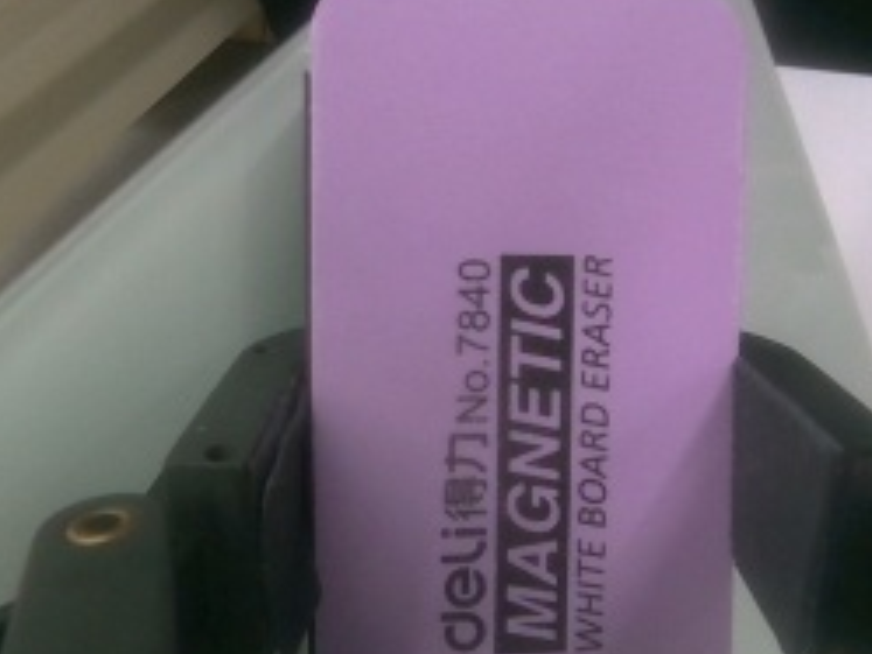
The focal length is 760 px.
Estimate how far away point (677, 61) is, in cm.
8.5
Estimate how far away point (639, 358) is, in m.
0.086
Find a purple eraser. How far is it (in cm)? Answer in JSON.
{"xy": [527, 99], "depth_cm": 8.3}
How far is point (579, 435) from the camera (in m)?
0.086
